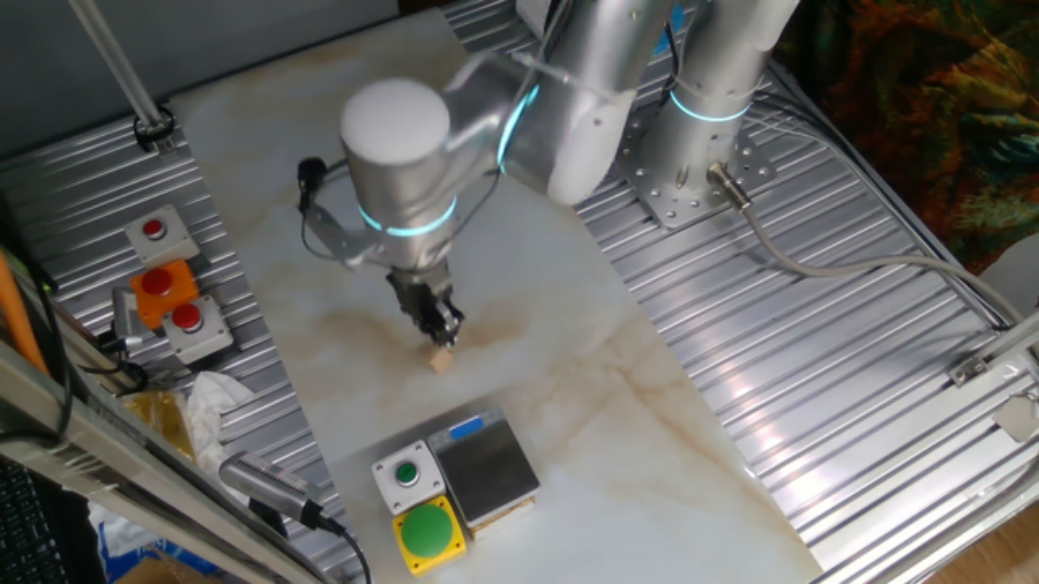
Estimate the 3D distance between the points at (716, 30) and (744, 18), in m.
0.050
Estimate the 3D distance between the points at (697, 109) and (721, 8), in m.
0.170
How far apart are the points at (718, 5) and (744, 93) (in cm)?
15.8
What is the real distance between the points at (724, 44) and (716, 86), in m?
0.071
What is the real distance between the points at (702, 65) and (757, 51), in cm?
7.3
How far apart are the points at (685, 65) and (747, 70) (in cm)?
8.3
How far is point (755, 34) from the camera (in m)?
0.936
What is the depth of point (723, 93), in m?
1.035
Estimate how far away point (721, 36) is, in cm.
96.1
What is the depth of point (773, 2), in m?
0.878
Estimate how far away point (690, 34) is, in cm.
101.2
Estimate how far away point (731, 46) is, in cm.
96.4
